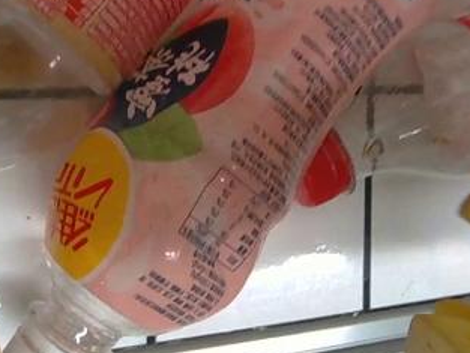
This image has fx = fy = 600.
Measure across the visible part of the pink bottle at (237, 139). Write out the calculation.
Actual size ≈ 6.0 cm
Opposite edges: (136, 71), (296, 179)
Size in the image = √((296 − 136)² + (179 − 71)²) = 193 px
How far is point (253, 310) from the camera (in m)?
0.25
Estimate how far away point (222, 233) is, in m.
0.17
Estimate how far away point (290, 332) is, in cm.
25.3
